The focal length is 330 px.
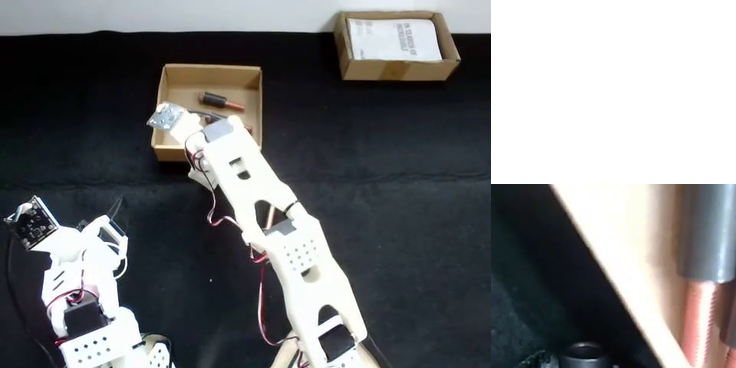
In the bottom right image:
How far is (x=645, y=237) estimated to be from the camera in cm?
12.3

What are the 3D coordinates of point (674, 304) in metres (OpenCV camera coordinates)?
(0.024, 0.011, 0.132)

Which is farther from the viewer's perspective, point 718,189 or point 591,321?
point 591,321

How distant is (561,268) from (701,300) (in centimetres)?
5.1

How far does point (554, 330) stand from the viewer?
12.7 centimetres

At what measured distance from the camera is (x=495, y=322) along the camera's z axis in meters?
0.122

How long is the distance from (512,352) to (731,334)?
8.3 centimetres

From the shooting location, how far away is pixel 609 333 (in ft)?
0.432

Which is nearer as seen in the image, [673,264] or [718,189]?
[718,189]

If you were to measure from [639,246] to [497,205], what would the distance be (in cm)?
5.1

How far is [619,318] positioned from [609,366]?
0.067ft

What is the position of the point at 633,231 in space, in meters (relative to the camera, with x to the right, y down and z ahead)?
(0.007, -0.016, 0.121)

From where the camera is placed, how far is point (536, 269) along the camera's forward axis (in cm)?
12.1

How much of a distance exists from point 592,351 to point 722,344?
0.187ft

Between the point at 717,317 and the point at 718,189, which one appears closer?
the point at 718,189

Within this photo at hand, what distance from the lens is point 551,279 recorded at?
123mm

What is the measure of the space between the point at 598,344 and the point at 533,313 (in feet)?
0.090

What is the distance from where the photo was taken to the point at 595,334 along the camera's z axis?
0.131m

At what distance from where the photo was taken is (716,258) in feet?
0.368

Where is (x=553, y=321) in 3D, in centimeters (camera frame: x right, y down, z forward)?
(-2.3, 1.7, 12.6)

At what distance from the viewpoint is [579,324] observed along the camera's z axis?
129mm
